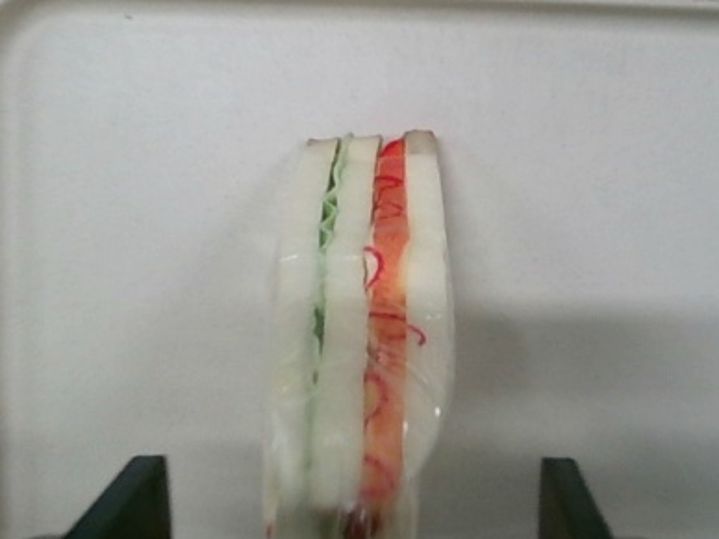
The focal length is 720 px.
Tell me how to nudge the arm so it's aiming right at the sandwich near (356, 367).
left 0.2 centimeters, up 1.9 centimeters
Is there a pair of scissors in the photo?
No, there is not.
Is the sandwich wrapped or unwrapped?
The sandwich is wrapped in clear plastic.
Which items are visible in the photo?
The photo shows a sandwich in clear wrapping, a pale tray-like surface, and two dark gripper fingers.
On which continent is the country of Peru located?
Peru is located in South America.
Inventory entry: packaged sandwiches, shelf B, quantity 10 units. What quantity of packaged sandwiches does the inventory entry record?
The inventory entry records a quantity of 10 units.
